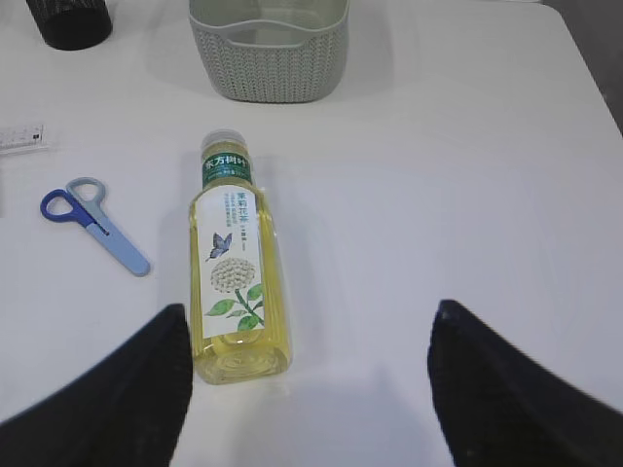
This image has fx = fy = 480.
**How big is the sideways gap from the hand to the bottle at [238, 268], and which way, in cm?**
Left: 4.4 cm

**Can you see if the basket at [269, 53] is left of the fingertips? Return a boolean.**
True

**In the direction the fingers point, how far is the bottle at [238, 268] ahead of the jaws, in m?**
0.172 m

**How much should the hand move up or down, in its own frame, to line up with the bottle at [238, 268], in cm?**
Down: 8.8 cm

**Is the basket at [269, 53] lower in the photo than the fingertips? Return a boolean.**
False

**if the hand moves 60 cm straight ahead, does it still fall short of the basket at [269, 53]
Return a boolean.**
False

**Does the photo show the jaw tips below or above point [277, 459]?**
Above

